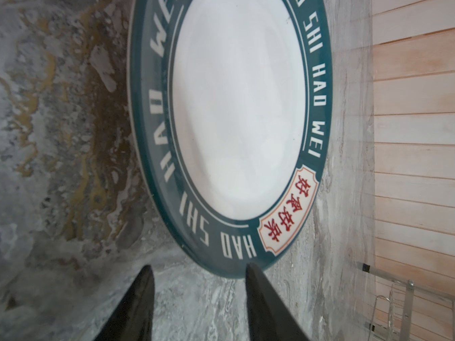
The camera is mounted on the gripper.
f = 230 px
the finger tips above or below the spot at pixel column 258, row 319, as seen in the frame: above
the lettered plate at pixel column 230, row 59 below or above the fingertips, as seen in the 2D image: above
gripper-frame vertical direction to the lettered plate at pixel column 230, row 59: up
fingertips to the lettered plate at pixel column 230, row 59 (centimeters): 10.7
